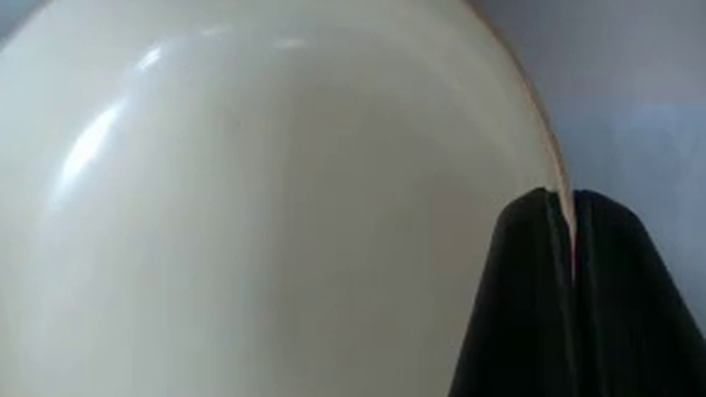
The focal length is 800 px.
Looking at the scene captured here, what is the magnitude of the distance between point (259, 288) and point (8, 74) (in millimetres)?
71

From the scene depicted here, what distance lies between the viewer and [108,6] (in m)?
0.190

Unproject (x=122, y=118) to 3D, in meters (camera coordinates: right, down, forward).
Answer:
(-0.051, -0.018, 0.200)

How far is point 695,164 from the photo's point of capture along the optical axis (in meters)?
0.682

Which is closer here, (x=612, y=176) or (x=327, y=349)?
(x=327, y=349)

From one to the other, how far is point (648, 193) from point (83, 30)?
61.7cm

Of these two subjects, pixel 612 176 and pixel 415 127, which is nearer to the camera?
pixel 415 127

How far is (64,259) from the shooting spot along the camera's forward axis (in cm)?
20.1

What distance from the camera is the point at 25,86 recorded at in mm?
195

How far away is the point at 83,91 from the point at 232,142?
0.117ft

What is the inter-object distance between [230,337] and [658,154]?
1.912 ft

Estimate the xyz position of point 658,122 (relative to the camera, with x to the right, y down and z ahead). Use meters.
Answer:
(0.269, -0.067, 0.674)

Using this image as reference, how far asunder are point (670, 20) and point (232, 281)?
57.5cm

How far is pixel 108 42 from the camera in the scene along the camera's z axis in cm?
19.4

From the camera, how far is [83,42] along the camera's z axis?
0.194m

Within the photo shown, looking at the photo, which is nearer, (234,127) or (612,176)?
(234,127)

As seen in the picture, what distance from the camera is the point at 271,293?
187mm

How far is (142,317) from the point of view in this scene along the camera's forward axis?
0.196 meters

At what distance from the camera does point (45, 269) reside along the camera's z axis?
20.1 cm

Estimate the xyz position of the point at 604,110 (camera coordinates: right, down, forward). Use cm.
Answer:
(22.4, -7.8, 68.8)
